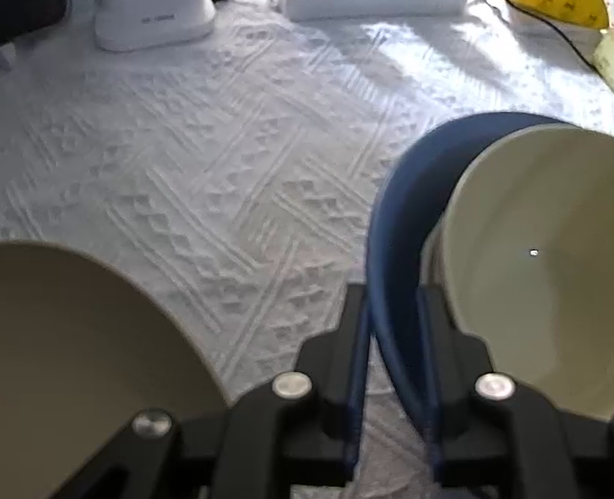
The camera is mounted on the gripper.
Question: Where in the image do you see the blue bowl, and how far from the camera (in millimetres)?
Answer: (396, 226), 135 millimeters

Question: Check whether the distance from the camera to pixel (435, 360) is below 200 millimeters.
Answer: yes

